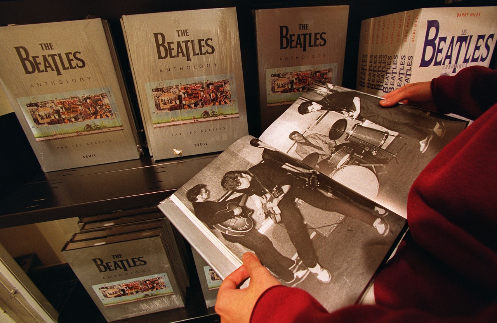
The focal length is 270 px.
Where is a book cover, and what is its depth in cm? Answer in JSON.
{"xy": [188, 79], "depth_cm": 61.9}
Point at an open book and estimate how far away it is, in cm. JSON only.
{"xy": [313, 192], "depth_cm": 49.7}
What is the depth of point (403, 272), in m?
0.388
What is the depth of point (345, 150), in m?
0.537
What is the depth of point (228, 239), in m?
0.462
